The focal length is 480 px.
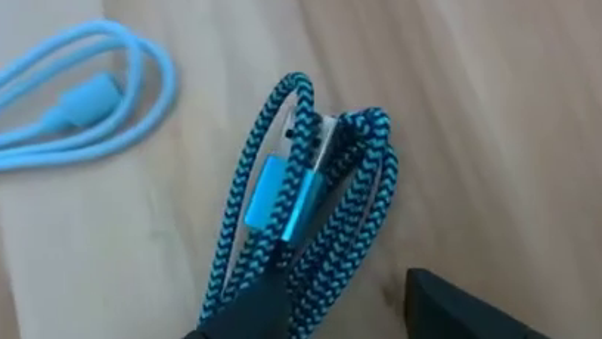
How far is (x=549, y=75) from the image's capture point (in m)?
0.107

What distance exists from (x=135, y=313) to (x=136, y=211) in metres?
0.025

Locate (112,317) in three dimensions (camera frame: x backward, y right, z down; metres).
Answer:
(-0.113, -0.045, 0.036)

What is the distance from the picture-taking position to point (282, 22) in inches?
4.78

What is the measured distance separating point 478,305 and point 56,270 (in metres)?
0.099

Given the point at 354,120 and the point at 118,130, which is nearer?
the point at 354,120

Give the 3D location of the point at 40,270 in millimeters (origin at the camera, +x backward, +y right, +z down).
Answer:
(-119, -66, 26)

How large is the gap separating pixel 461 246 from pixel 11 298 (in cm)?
11.1

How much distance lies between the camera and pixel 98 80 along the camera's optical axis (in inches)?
4.83

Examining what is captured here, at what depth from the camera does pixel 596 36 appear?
0.351ft

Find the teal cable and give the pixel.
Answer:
(310, 207)

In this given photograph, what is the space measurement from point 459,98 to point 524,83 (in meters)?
0.014

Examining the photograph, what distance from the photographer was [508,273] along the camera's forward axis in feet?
0.325

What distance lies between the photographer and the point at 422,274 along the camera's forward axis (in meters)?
0.098

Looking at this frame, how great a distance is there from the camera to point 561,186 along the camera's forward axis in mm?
101

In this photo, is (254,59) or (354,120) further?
(254,59)

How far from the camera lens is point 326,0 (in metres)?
0.121
